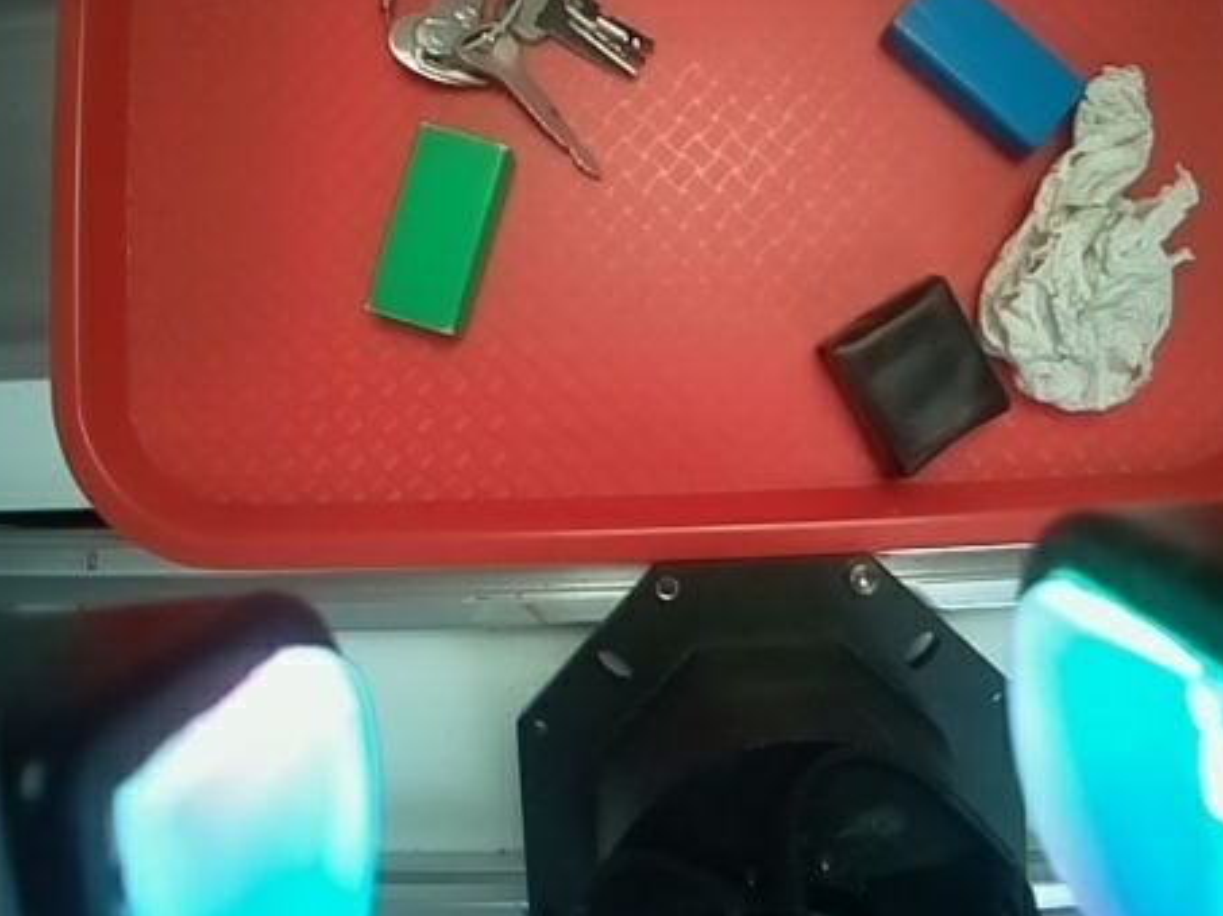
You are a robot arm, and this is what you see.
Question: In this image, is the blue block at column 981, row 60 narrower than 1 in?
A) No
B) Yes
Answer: A

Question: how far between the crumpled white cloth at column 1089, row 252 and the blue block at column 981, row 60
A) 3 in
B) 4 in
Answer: A

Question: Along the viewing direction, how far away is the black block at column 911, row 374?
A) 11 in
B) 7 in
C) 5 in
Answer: A

